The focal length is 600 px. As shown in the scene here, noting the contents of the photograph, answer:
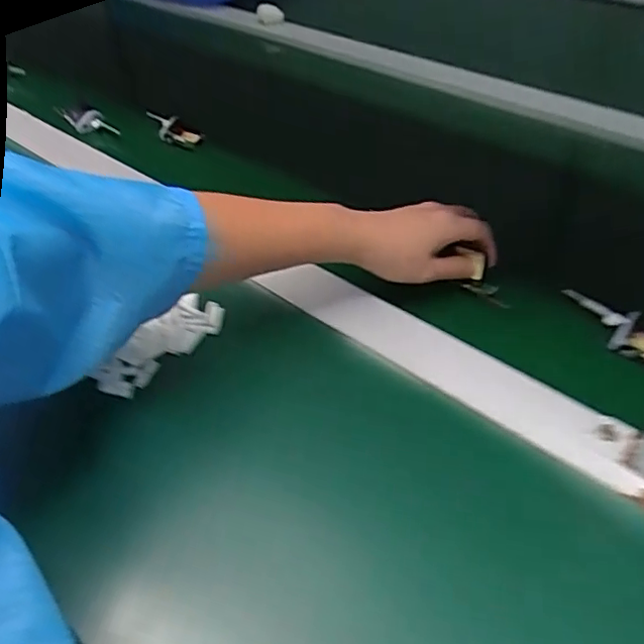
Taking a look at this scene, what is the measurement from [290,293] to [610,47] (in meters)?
0.39

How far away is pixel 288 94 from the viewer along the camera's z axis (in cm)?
97.3

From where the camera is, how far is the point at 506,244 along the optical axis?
0.85 metres

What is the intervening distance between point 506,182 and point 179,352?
1.707 ft

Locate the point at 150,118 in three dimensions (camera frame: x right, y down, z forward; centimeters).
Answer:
(-20.8, -24.8, 73.0)

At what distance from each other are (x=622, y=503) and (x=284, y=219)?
292 mm

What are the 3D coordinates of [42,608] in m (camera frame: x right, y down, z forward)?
(-0.123, 0.126, 0.264)

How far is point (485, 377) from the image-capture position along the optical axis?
44.3 cm

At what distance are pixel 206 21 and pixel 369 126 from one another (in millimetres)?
431

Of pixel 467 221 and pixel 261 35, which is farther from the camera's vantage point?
pixel 261 35

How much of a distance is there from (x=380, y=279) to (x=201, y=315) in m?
0.15

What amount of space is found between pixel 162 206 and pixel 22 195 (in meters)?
0.08

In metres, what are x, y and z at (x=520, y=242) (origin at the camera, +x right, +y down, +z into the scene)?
(0.276, -0.110, 0.834)

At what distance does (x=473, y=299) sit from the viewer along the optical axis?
1.661ft

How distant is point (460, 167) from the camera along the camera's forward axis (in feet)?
2.64

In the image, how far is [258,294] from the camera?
48.7cm

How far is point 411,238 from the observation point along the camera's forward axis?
460 mm

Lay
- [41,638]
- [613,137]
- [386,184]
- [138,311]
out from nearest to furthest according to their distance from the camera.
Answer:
1. [41,638]
2. [138,311]
3. [613,137]
4. [386,184]

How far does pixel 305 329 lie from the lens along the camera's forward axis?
47.3 cm

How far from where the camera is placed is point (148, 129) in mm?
718

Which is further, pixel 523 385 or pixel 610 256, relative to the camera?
pixel 610 256

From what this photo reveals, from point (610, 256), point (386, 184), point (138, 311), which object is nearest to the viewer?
point (138, 311)

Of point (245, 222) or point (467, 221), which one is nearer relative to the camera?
point (245, 222)
